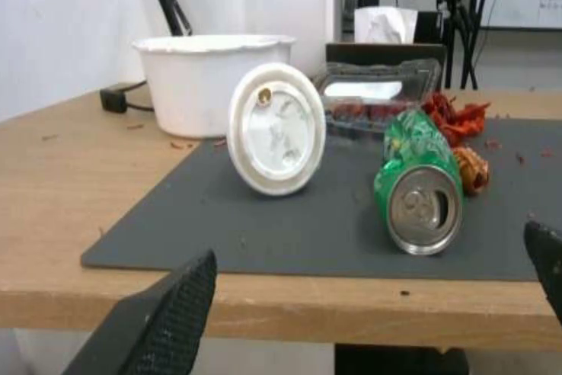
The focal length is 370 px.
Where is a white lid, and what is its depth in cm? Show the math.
Position in the image: (275, 138)
Opposite edges: (228, 129), (325, 129)
Apparent span = 325 − 228 = 97 px
Physical span ≈ 8.8 cm
Depth = focal length × physical span / apparent span = 370 × 8.8 / 97 = 33.6 cm
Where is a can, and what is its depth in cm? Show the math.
Position in the image: (417, 186)
Opposite edges: (375, 196), (457, 170)
Apparent span = √((457 − 375)² + (196 − 170)²) = 86 px
Physical span ≈ 6.1 cm
Depth = focal length × physical span / apparent span = 370 × 6.1 / 86 = 26.2 cm
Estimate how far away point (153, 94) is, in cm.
50.5
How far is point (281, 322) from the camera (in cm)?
23.7
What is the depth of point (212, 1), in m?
0.798
